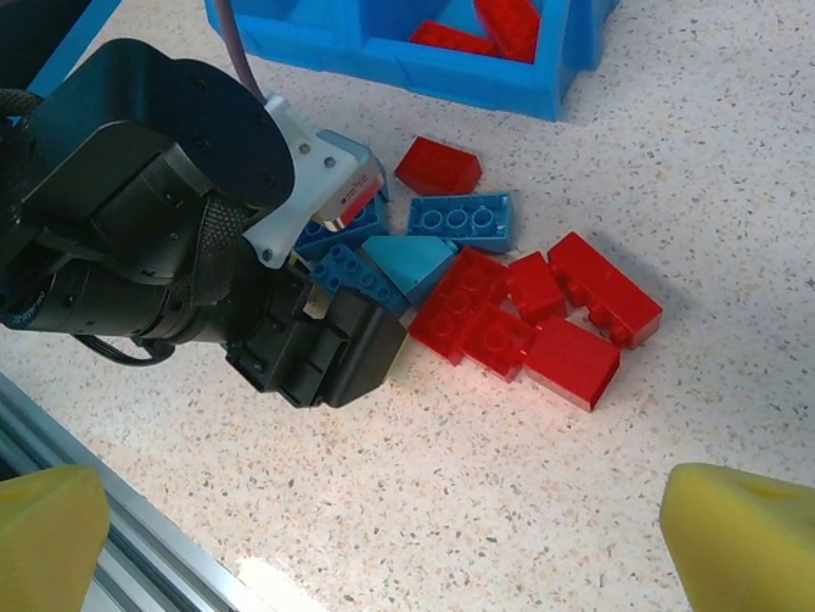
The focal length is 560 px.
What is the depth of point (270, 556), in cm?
33.2
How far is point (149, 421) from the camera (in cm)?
40.2
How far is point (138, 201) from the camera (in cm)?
17.5
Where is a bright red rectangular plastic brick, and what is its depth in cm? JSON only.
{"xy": [570, 361], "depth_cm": 28.3}
